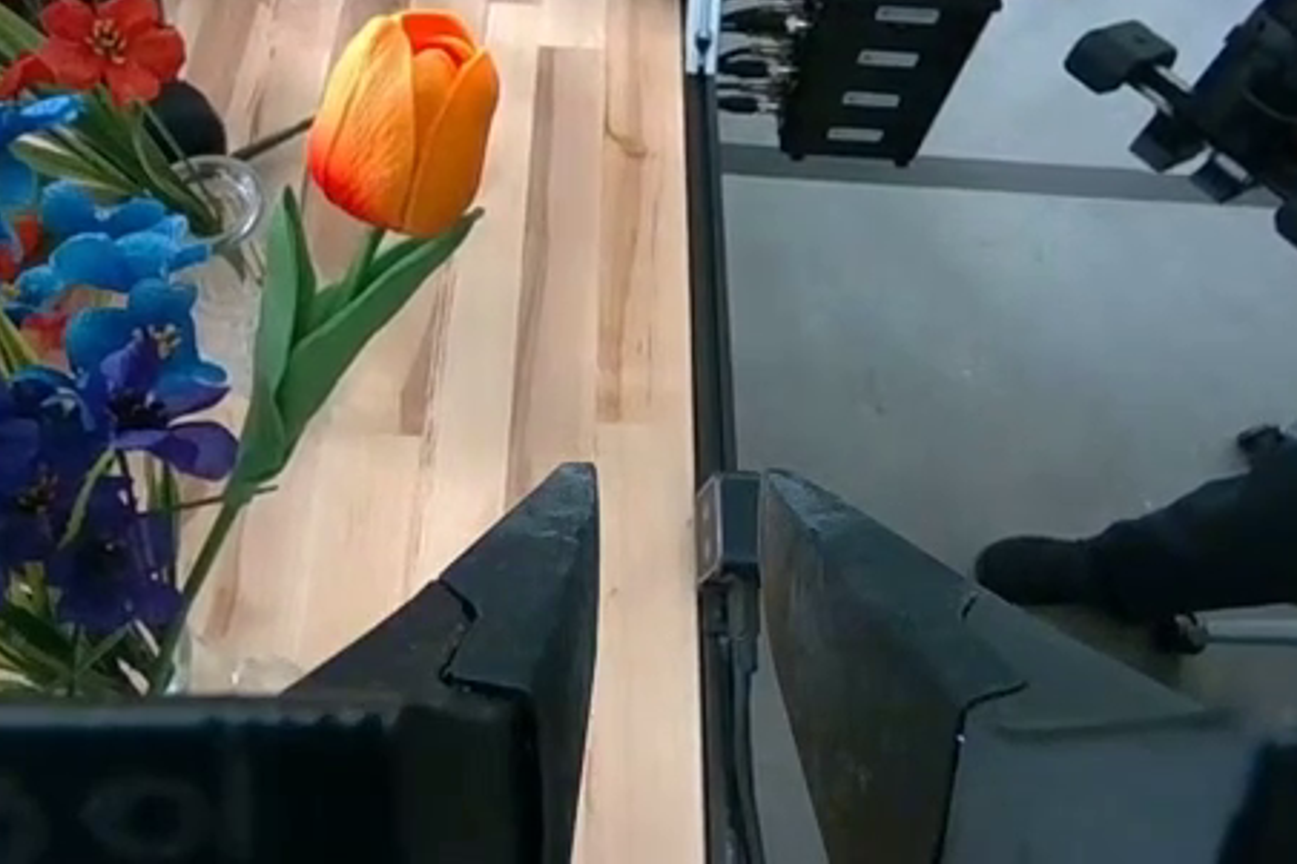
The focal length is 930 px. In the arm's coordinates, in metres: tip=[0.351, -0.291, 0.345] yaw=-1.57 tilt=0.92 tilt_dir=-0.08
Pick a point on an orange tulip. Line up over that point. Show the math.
Orange tulip: at (403, 113)
Going straight down, the gripper lands at: (553, 824)
Gap right in the image ≈ -0.046 m
Gap up in the image ≈ 0.087 m
Image right, in the arm's axes = (cos(yaw), sin(yaw)) = (cos(-1.57), sin(-1.57)) = (0.001, -1.000)
Image up, in the arm's axes = (-sin(yaw), cos(yaw)) = (1.000, 0.001)
Move = gap right × image right + gap up × image up = -0.046 × (0.001, -1.000) + 0.087 × (1.000, 0.001) = (0.087, 0.046) m
Goal = tip + move = (0.351, -0.291) + (0.087, 0.046) = (0.438, -0.245) m
Distance to move = √(0.087² + 0.046²) = 0.098 m
Lined up already (within 0.02 m)? 0.098 ≥ 0.02, so no
